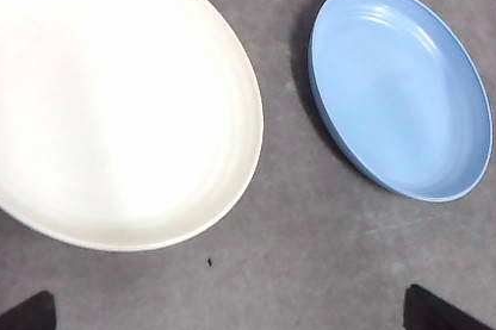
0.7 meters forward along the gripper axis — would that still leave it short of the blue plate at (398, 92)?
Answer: no
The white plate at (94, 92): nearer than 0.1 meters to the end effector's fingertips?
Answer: no
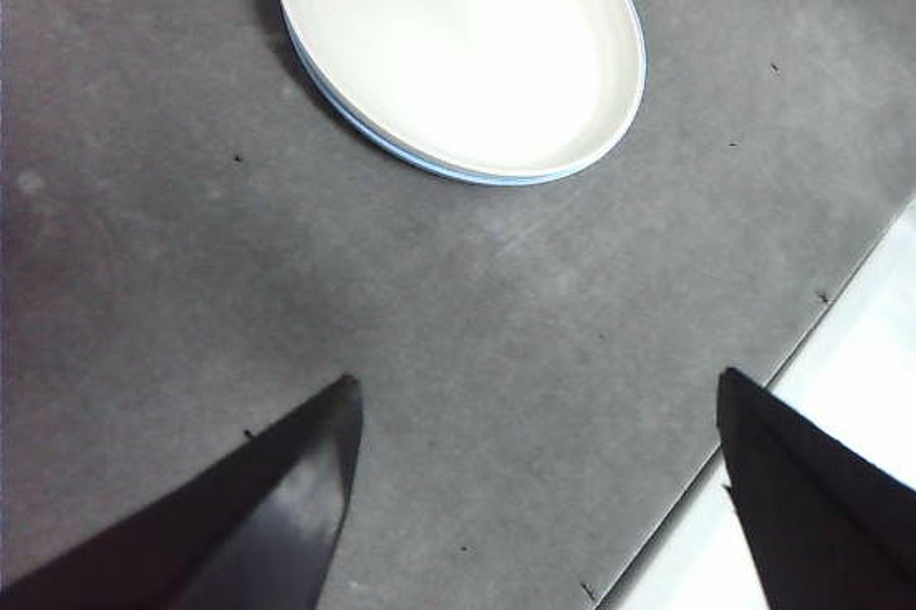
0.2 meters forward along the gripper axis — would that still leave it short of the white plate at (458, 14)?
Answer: yes
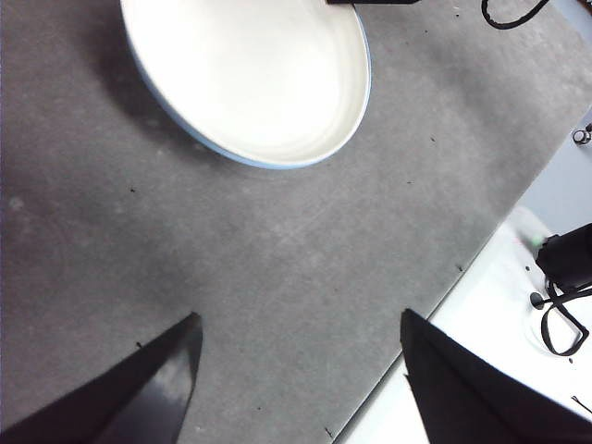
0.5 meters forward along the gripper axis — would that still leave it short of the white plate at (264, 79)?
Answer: no
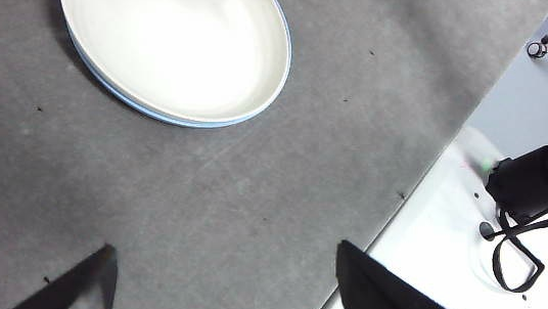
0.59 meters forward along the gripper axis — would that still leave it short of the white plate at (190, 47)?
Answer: no
